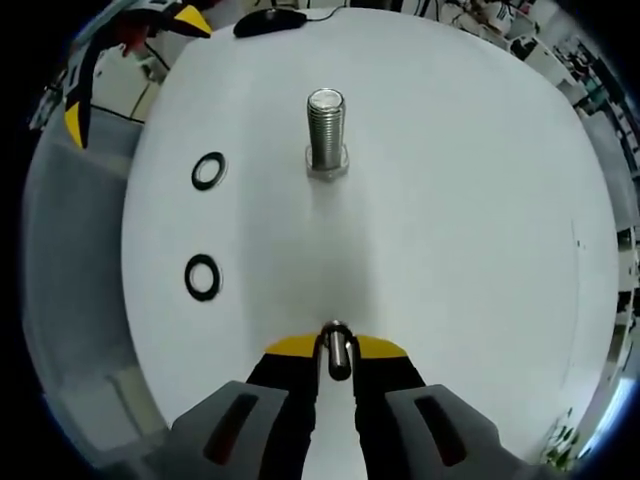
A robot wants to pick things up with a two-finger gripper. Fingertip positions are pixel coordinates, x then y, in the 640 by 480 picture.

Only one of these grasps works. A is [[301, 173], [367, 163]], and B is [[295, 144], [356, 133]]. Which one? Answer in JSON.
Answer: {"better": "B", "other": "slips"}

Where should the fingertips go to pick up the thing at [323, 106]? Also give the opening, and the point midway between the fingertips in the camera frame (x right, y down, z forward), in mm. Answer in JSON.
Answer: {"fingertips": [[301, 121], [355, 147]], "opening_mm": 38, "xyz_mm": [0, -65, 112]}

